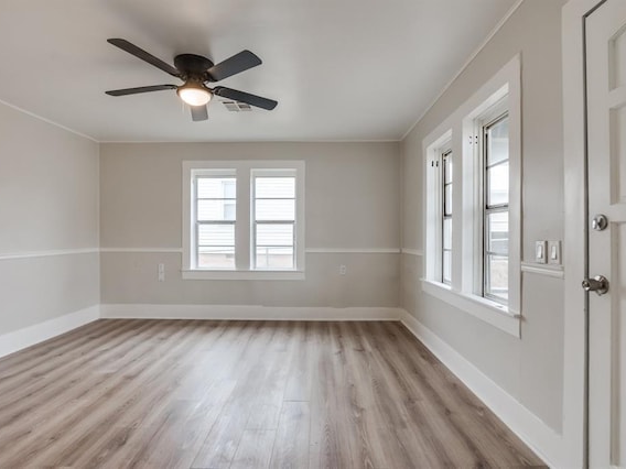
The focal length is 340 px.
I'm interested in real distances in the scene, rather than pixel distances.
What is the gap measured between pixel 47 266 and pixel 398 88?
4225 mm

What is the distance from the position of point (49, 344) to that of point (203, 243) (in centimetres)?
201

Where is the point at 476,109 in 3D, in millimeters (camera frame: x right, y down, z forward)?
(1192, -911, 2445)

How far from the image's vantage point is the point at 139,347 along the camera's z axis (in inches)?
140

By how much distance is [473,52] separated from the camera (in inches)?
94.3

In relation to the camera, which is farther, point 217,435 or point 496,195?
point 496,195

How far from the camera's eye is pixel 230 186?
481 cm

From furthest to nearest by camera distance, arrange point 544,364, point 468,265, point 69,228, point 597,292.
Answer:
point 69,228, point 468,265, point 544,364, point 597,292

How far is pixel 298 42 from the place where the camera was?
7.47 ft

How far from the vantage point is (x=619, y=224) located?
4.34 feet

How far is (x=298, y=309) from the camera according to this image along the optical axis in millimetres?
4676

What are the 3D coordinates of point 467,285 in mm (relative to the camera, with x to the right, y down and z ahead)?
(1228, 406, 2664)

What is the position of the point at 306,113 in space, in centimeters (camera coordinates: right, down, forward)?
(-6, -129, 362)

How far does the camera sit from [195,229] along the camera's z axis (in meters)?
4.82

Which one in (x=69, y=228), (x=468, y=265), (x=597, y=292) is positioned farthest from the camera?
(x=69, y=228)

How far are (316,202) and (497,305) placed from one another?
288 cm

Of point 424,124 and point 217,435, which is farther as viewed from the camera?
point 424,124

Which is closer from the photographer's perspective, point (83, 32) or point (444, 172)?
point (83, 32)

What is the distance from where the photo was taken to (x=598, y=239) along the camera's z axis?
55.4 inches

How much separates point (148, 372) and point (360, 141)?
12.0 ft

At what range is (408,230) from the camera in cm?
430

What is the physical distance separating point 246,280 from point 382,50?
3340 mm

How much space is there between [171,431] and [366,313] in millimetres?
3049
